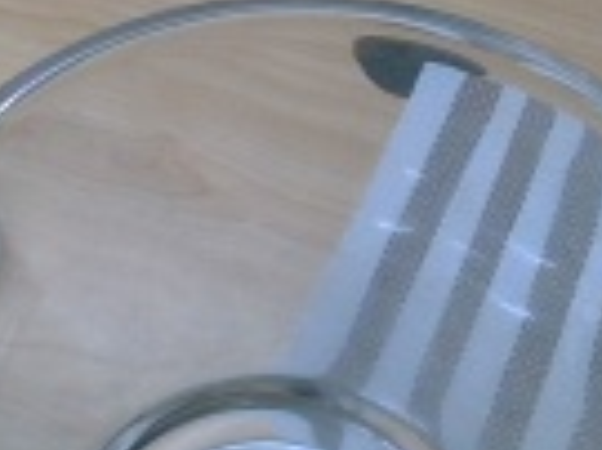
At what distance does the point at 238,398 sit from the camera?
143 millimetres

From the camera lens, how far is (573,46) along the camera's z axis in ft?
1.190

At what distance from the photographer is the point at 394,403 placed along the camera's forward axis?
0.139 metres

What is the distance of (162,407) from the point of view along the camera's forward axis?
13.9 cm

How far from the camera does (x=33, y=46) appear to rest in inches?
14.21

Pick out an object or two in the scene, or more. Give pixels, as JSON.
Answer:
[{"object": "clear glass", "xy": [341, 403]}]
